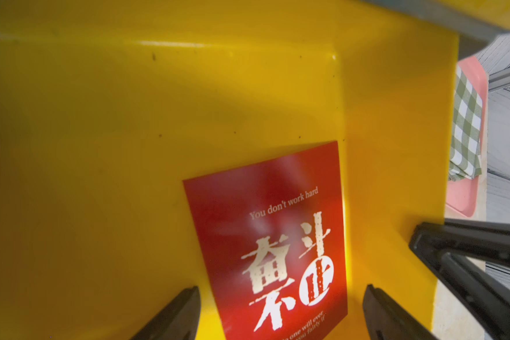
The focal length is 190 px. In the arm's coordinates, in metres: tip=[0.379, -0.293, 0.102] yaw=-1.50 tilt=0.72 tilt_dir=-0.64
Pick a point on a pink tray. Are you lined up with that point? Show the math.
Pink tray: pixel (462, 193)
Going straight down, the gripper lands at: (265, 283)
Gap right in the picture: about 0.440 m
Gap up in the picture: about 0.047 m
Picture right, in the arm's axes = (cos(yaw), sin(yaw)) = (cos(-1.50), sin(-1.50)) = (0.071, -0.997)
Picture up, in the arm's axes = (-sin(yaw), cos(yaw)) = (0.997, 0.071)
Move = gap right * picture right + gap up * picture up = 0.440 * (0.071, -0.997) + 0.047 * (0.997, 0.071) = (0.078, -0.435) m
New position = tip + move = (0.379, -0.293) + (0.078, -0.435) = (0.457, -0.728) m
Length of the move = sqrt(0.078^2 + (-0.435)^2) = 0.442 m
Lined up (within 0.02 m)? 0.442 >= 0.02, so no
